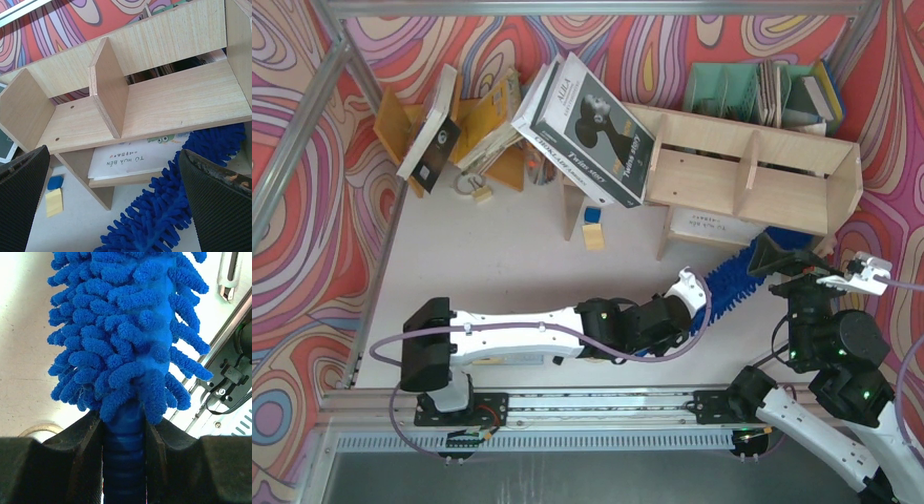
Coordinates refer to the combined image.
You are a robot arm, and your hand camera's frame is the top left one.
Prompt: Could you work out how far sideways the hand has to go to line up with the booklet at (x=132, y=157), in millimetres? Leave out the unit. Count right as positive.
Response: 35

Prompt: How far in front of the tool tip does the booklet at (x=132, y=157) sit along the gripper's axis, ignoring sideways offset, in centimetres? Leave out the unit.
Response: 15.0

